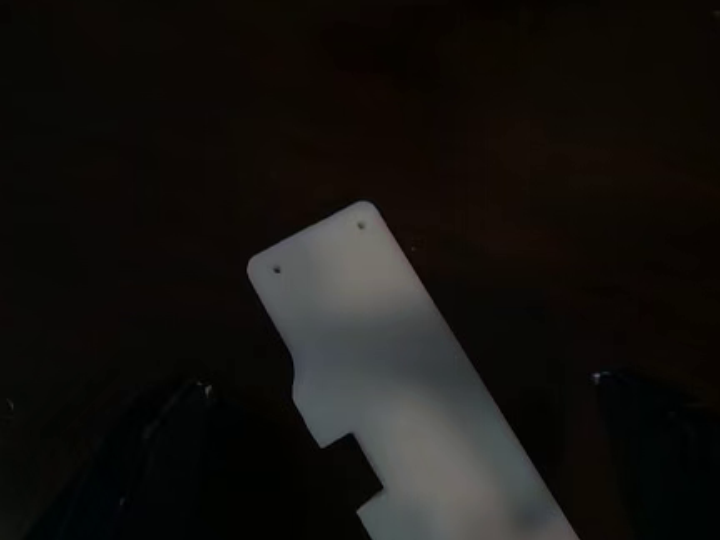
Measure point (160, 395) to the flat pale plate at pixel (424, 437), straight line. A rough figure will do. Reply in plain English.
Around 0.05 metres.
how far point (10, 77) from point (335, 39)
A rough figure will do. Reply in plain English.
roughly 0.06 metres
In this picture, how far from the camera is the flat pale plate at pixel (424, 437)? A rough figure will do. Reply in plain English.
About 0.12 metres from the camera.
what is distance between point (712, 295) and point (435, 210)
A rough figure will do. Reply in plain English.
0.06 metres
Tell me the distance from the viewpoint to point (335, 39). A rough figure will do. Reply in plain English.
Approximately 0.14 metres.
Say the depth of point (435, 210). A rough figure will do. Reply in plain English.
I'd estimate 0.13 metres.
